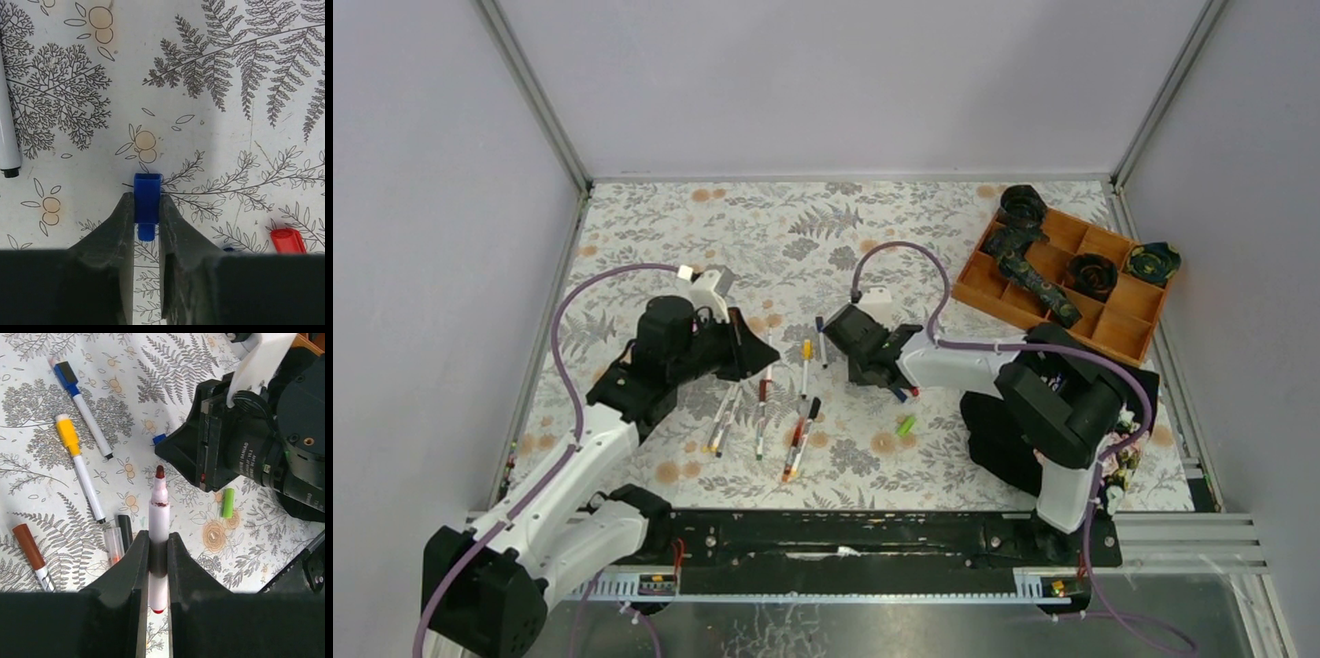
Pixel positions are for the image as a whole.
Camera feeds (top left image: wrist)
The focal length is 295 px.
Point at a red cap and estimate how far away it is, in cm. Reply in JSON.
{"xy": [286, 240], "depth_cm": 14.5}
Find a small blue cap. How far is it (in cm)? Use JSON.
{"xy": [147, 196], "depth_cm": 14.3}
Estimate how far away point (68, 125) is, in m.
0.145
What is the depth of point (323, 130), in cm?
14.1
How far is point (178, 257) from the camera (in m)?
0.071
